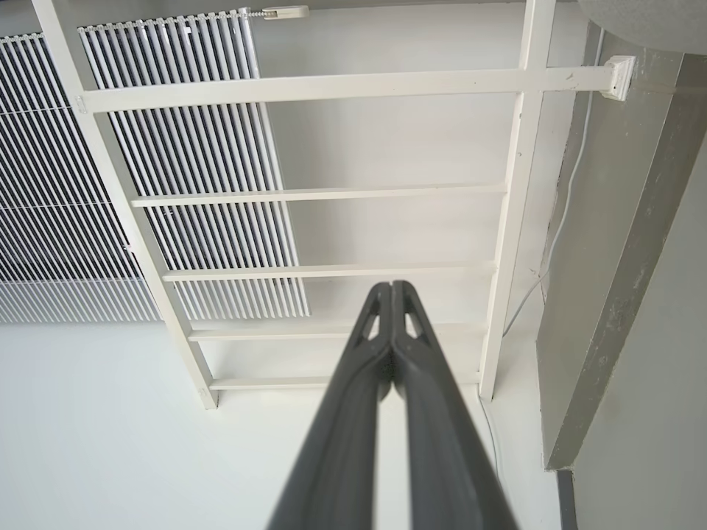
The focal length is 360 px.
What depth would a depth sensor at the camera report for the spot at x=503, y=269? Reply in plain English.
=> I'd say 0.811 metres.
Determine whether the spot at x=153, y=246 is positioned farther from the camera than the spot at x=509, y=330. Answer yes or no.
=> No
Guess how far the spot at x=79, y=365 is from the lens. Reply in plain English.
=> 1.264 metres or so.
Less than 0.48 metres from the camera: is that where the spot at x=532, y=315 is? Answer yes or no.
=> No
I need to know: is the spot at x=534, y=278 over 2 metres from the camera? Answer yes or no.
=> No
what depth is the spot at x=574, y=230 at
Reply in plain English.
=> Approximately 0.808 metres.
